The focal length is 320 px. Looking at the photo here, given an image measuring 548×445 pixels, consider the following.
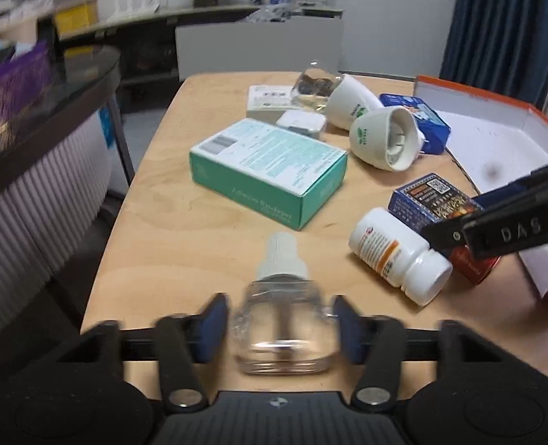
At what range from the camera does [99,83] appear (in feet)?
0.995

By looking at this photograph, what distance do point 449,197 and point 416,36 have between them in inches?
66.18

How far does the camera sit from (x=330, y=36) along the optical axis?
98.4 centimetres

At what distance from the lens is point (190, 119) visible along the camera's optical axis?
32.5 cm

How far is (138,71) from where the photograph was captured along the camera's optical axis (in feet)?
3.684

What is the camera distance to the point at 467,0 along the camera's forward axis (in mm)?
1042

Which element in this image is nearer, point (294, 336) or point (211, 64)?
point (294, 336)

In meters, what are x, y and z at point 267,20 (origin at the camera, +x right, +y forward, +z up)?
(-0.025, 0.948, 0.702)

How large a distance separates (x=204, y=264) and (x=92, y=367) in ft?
0.387

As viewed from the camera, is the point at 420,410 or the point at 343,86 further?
the point at 343,86

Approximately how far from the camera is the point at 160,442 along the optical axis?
4.4 cm

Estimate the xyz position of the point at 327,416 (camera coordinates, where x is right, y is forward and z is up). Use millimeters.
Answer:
(10, 53, -37)

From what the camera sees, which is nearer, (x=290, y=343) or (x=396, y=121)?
(x=290, y=343)

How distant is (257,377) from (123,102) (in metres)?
1.399

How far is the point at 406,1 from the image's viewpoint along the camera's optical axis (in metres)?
1.238

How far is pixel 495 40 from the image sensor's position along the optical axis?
95.9 centimetres

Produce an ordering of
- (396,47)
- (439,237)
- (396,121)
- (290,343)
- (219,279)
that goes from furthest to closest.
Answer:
(396,47) > (396,121) > (219,279) > (439,237) > (290,343)

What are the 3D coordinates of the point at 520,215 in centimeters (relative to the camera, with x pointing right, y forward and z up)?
(10.6, 10.7, 0.4)

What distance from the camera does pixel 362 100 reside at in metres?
0.275

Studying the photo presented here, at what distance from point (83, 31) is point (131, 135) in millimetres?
497

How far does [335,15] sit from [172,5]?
73.7 centimetres

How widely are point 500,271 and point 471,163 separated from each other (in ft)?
0.471

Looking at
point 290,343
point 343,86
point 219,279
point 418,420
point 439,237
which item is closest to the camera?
point 418,420
